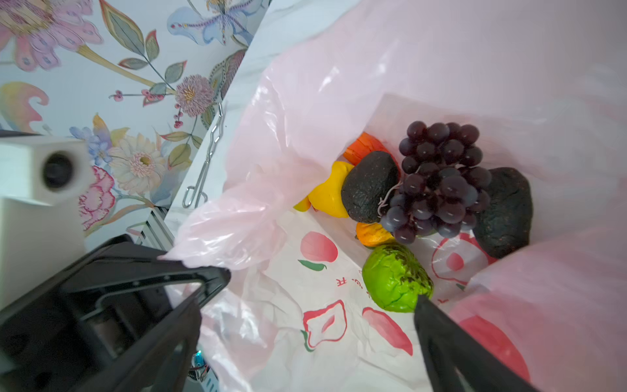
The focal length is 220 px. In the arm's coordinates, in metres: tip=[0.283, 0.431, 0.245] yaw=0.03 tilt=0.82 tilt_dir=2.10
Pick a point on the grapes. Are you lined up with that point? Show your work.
Grapes: at (438, 180)
Spot straight below the gripper: (377, 272)
Error right in the picture ≈ 0.064 m
Error up in the picture ≈ 0.079 m
Picture right, in the arm's axes = (cos(yaw), sin(yaw)) = (cos(0.03), sin(0.03)) = (1.000, 0.030)
Picture up, in the arm's axes = (-sin(yaw), cos(yaw)) = (-0.030, 1.000)
Move = error right × picture right + error up × picture up = 0.064 × (1.000, 0.030) + 0.079 × (-0.030, 1.000) = (0.062, 0.081) m
New position = tip + move = (0.283, 0.431) + (0.062, 0.081) = (0.345, 0.512) m
Length of the move = √(0.062² + 0.081²) = 0.102 m
Lined up (within 0.02 m)? 0.102 ≥ 0.02, so no
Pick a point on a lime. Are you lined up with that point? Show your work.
Lime: at (395, 278)
Spot straight below the gripper: (377, 272)
Error right in the picture ≈ 0.019 m
Error up in the picture ≈ -0.004 m
Picture right, in the arm's axes = (cos(yaw), sin(yaw)) = (cos(0.03), sin(0.03)) = (1.000, 0.030)
Picture up, in the arm's axes = (-sin(yaw), cos(yaw)) = (-0.030, 1.000)
Move = error right × picture right + error up × picture up = 0.019 × (1.000, 0.030) + (-0.004) × (-0.030, 1.000) = (0.019, -0.003) m
New position = tip + move = (0.283, 0.431) + (0.019, -0.003) = (0.302, 0.428) m
Length of the move = √(0.019² + (-0.003)²) = 0.019 m
Lined up (within 0.02 m)? 0.019 < 0.02, so yes
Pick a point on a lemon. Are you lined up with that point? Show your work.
Lemon: at (329, 195)
Spot straight below the gripper: (377, 272)
Error right in the picture ≈ -0.052 m
Error up in the picture ≈ 0.084 m
Picture right, in the arm's axes = (cos(yaw), sin(yaw)) = (cos(0.03), sin(0.03)) = (1.000, 0.030)
Picture up, in the arm's axes = (-sin(yaw), cos(yaw)) = (-0.030, 1.000)
Move = error right × picture right + error up × picture up = -0.052 × (1.000, 0.030) + 0.084 × (-0.030, 1.000) = (-0.055, 0.082) m
New position = tip + move = (0.283, 0.431) + (-0.055, 0.082) = (0.228, 0.513) m
Length of the move = √((-0.055)² + 0.082²) = 0.099 m
Lined up (within 0.02 m)? 0.099 ≥ 0.02, so no
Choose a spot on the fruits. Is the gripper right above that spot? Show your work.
Fruits: at (424, 203)
Spot straight below the gripper: (377, 272)
Error right in the picture ≈ 0.052 m
Error up in the picture ≈ 0.059 m
Picture right, in the arm's axes = (cos(yaw), sin(yaw)) = (cos(0.03), sin(0.03)) = (1.000, 0.030)
Picture up, in the arm's axes = (-sin(yaw), cos(yaw)) = (-0.030, 1.000)
Move = error right × picture right + error up × picture up = 0.052 × (1.000, 0.030) + 0.059 × (-0.030, 1.000) = (0.050, 0.061) m
New position = tip + move = (0.283, 0.431) + (0.050, 0.061) = (0.333, 0.492) m
Length of the move = √(0.050² + 0.061²) = 0.079 m
Lined up (within 0.02 m)? 0.079 ≥ 0.02, so no
